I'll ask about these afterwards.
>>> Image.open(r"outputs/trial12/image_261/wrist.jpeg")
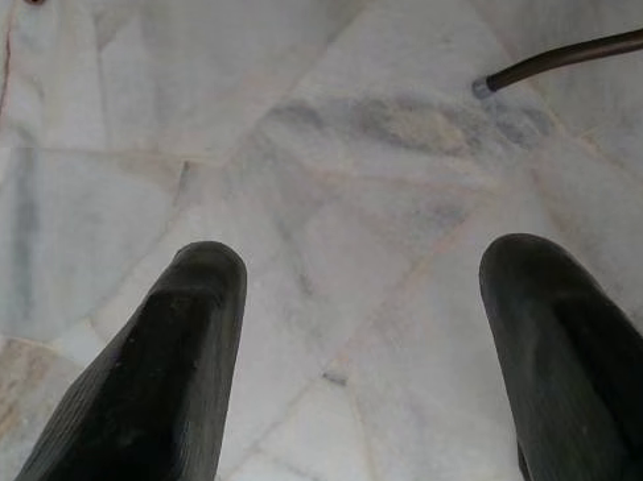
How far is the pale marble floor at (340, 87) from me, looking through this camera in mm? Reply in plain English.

That's 771 millimetres.

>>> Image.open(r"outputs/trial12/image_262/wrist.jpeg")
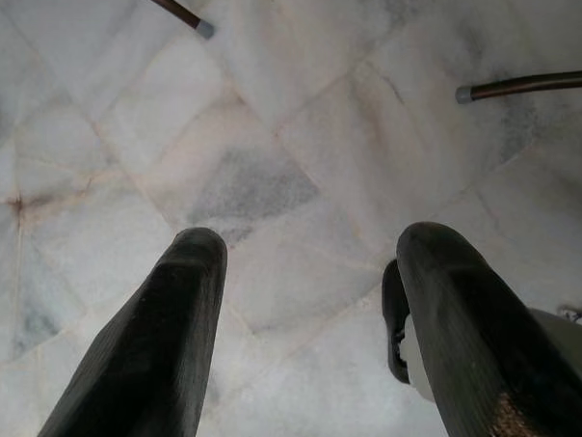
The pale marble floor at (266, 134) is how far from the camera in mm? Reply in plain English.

Its depth is about 677 millimetres.

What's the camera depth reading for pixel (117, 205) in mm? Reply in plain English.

About 716 millimetres from the camera.

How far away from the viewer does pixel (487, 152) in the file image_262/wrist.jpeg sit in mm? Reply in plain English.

Maybe 624 millimetres.

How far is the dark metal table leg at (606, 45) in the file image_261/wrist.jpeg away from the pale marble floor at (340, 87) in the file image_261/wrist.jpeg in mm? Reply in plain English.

approx 349 millimetres

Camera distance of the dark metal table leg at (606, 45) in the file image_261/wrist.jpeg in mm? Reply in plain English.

That's 561 millimetres.

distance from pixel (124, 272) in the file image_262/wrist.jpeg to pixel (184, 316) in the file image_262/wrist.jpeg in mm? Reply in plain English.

It's about 709 millimetres.

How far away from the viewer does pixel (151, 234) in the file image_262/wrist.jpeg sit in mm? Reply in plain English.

701 millimetres from the camera.

